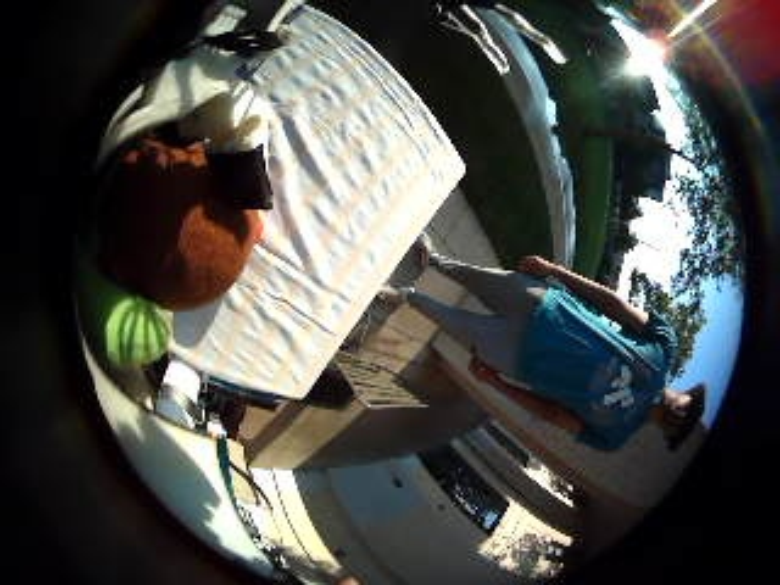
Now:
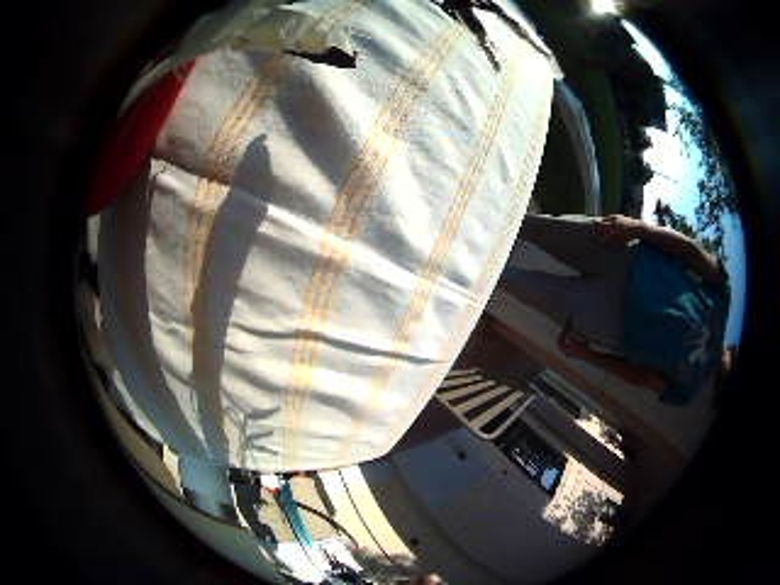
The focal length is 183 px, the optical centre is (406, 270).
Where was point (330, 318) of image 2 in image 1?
[293, 298]
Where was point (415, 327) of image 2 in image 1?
[322, 312]
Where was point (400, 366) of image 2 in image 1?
[314, 329]
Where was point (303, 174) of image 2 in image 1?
[295, 258]
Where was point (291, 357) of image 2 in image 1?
[277, 307]
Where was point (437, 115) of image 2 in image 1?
[338, 242]
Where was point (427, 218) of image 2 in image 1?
[330, 274]
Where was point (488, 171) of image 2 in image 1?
[361, 259]
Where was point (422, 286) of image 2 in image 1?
[326, 296]
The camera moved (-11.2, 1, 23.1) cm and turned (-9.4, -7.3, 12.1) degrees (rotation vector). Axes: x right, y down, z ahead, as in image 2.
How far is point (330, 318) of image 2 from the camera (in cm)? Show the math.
Match in image 1: (293, 298)
Lens distortion: too large to triangulate
Depth by eye ≈ 9.6 cm
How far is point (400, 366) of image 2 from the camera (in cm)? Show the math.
Match in image 1: (314, 329)
Lens distortion: too large to triangulate
Depth by eye ≈ 14.1 cm
